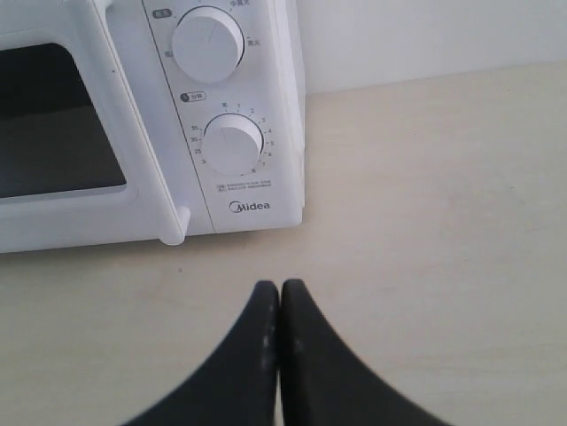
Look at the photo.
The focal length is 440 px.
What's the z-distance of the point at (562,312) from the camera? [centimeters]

Roughly 29.9 centimeters from the viewpoint.

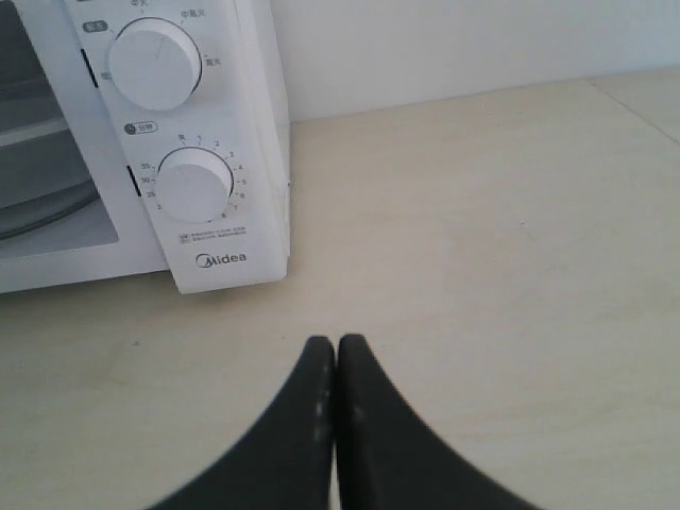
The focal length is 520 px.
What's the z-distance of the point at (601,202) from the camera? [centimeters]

Roughly 44.8 centimeters from the viewpoint.

